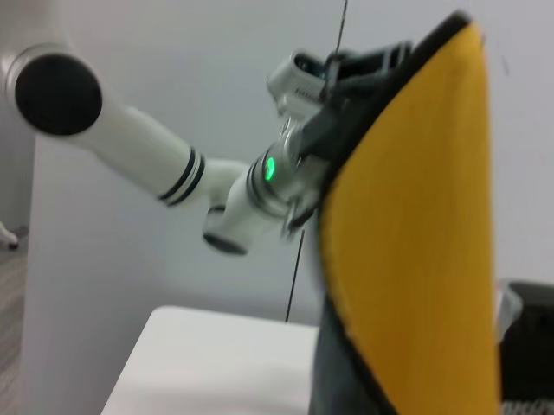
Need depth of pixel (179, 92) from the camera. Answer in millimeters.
approx. 738 millimeters
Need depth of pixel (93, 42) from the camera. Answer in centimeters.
approx. 71.6 centimeters
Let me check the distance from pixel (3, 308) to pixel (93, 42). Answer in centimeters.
approx. 217.6 centimeters
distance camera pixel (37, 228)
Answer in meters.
approx. 0.779 meters
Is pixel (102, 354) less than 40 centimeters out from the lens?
no
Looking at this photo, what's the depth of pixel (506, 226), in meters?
approx. 0.811 meters
